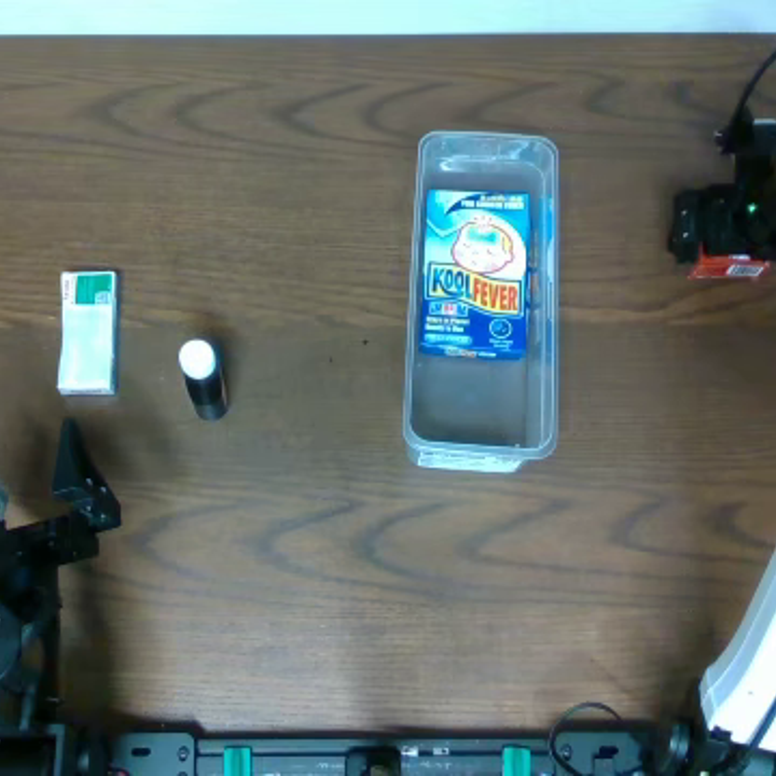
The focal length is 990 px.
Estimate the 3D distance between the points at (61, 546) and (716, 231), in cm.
62.5
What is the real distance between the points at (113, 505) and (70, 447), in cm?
5.4
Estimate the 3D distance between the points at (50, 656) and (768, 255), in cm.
69.6
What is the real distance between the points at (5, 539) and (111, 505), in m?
0.080
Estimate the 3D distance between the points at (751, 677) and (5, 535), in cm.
51.5
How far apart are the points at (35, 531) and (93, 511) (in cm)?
4.6
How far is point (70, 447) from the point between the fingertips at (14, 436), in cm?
6.6
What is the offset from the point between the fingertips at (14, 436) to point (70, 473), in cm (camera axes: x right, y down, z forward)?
5.8, 2.3, -6.0
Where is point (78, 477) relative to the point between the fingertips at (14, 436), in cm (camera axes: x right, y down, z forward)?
6.5, 2.6, -6.5
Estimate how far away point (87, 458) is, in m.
0.745
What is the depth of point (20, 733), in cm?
65.2
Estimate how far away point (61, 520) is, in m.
0.686
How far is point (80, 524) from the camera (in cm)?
72.9
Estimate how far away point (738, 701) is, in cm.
66.3
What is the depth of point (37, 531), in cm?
68.2
